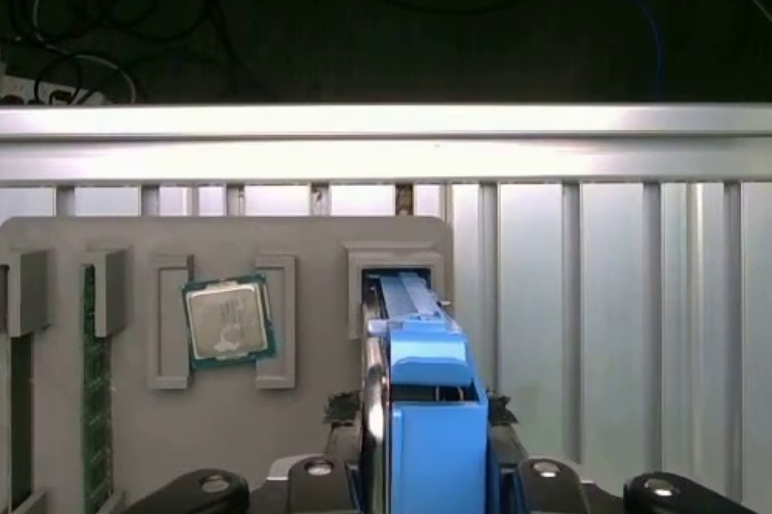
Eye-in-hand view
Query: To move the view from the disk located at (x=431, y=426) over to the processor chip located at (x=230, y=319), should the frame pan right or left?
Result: left
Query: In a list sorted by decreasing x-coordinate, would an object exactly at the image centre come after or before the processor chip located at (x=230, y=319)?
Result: before
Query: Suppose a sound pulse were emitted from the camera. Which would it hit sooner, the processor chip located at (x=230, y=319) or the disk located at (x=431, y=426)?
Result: the disk
